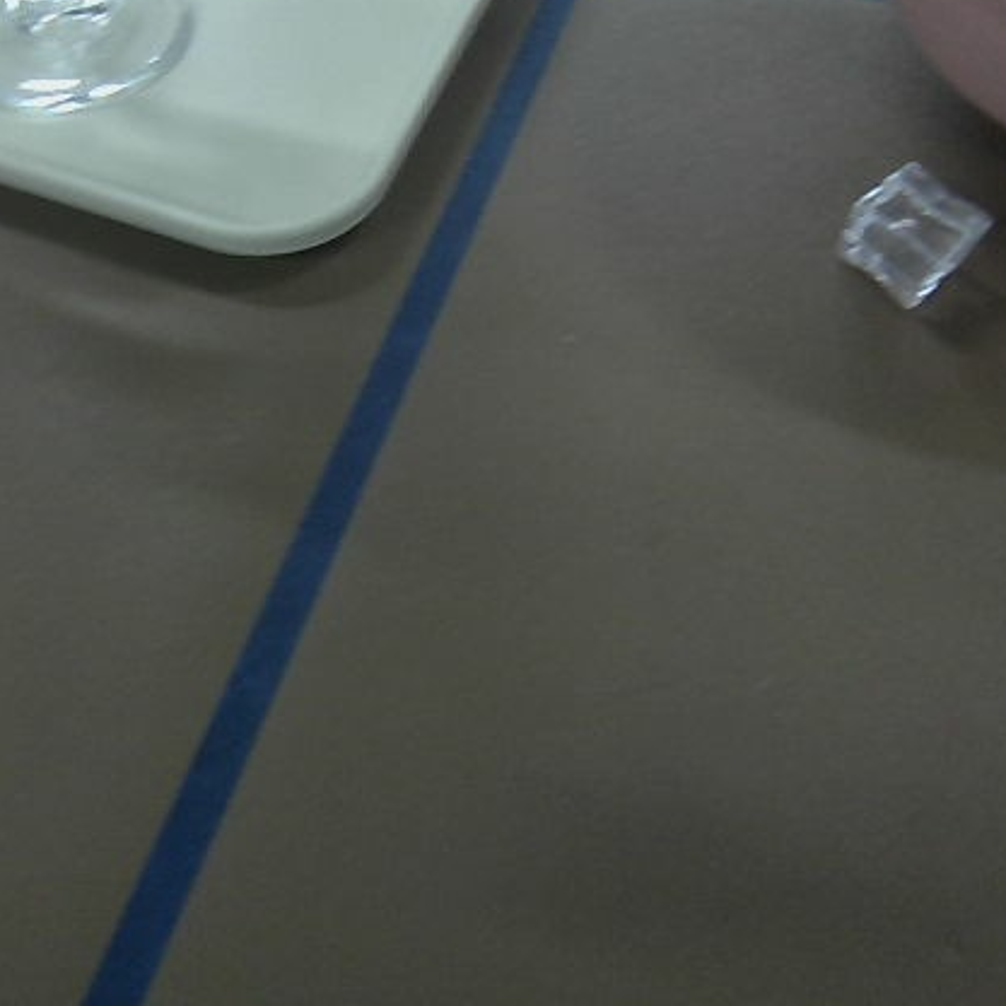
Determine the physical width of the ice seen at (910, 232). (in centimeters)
2.9

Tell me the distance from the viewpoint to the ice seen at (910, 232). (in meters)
0.286

